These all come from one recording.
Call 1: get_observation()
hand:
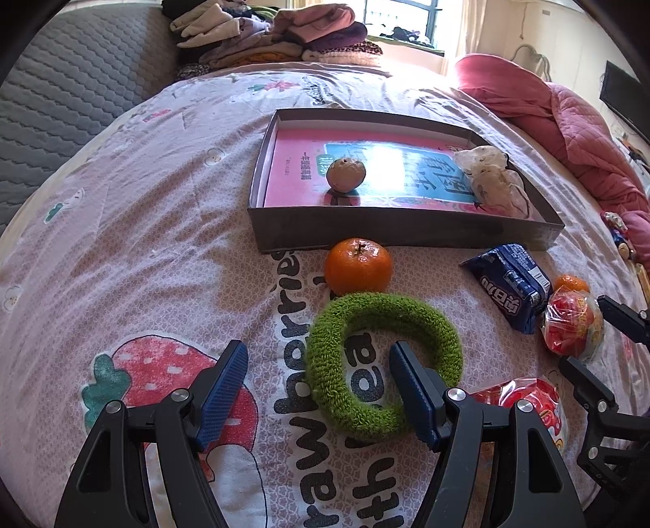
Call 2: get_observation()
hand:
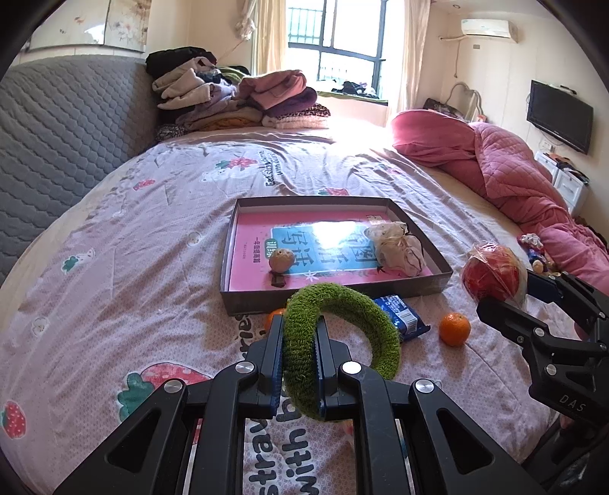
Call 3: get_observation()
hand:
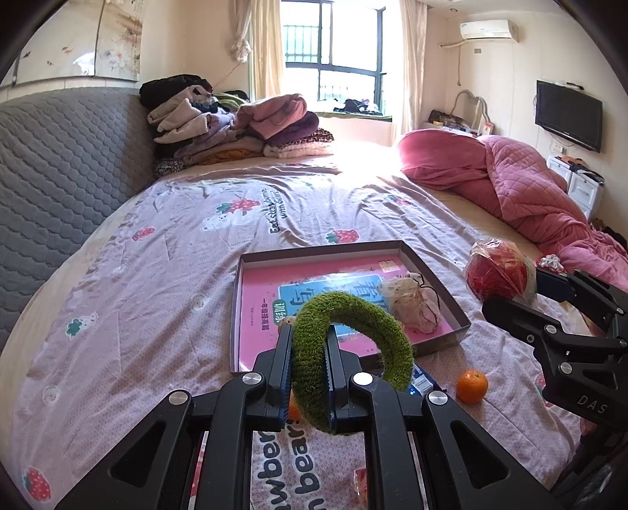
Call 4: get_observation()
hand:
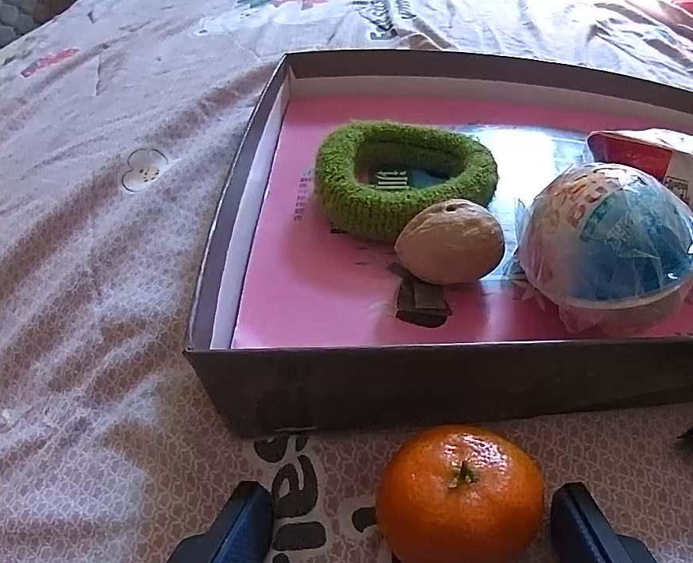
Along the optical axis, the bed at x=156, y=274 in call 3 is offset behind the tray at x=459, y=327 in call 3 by 10.4cm.
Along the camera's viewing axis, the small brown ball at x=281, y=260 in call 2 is 29.0cm out.
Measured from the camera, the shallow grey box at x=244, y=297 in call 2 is 24.2cm away.
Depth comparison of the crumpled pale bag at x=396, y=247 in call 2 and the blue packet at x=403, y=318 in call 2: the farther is the crumpled pale bag.
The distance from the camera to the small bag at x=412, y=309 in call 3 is 29.6cm.
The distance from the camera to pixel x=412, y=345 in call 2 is 22.7cm.
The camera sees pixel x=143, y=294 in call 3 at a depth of 34.4cm.
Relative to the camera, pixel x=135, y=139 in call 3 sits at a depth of 82.5cm.
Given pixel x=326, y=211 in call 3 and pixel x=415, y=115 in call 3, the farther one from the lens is pixel x=415, y=115 in call 3.
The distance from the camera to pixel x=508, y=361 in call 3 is 23.7cm.
